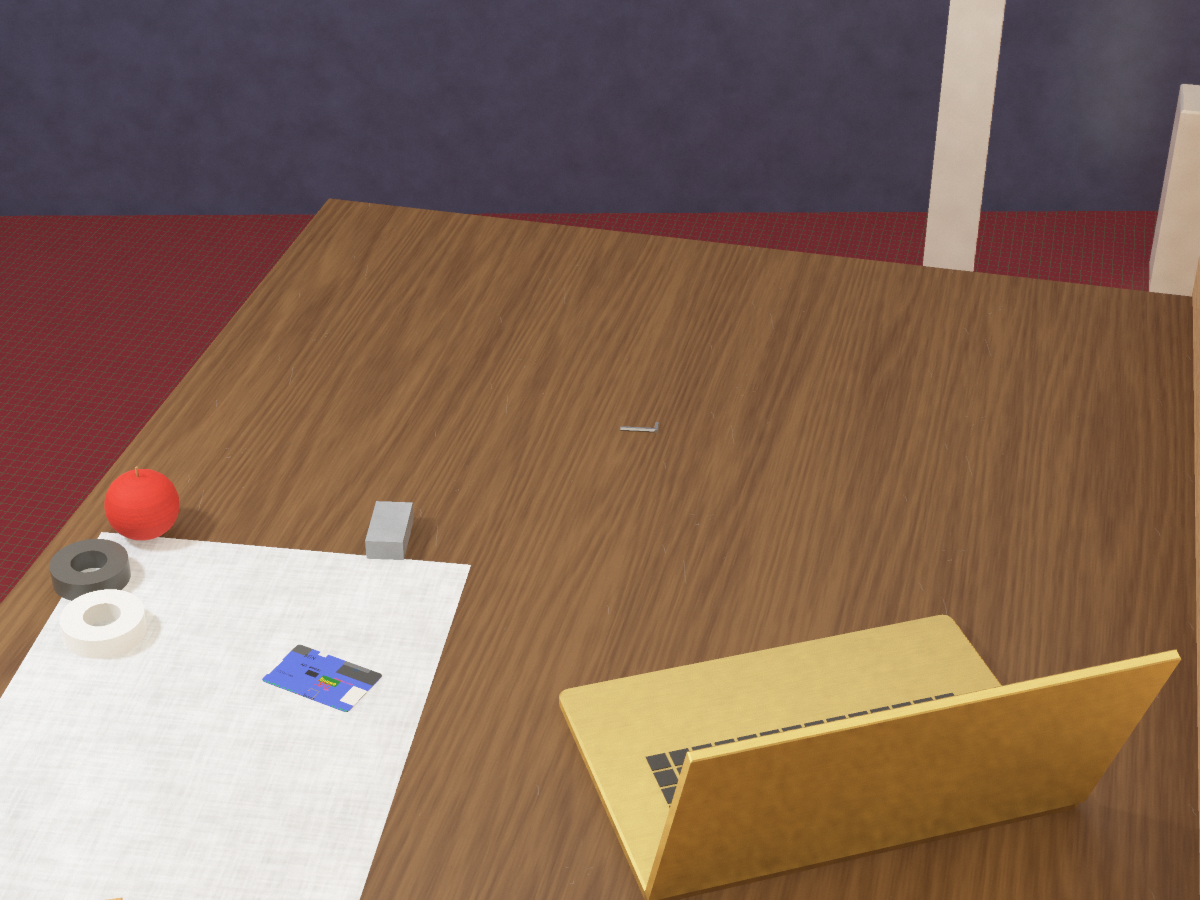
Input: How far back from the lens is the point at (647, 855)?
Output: 145 cm
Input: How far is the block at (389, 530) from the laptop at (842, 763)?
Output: 60 cm
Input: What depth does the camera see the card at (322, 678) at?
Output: 163 cm
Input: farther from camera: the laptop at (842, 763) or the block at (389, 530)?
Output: the block
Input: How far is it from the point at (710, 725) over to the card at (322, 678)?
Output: 33 cm
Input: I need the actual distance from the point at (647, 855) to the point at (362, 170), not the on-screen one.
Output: 273 cm
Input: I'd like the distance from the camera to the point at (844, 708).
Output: 159 cm
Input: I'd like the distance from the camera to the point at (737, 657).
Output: 164 cm
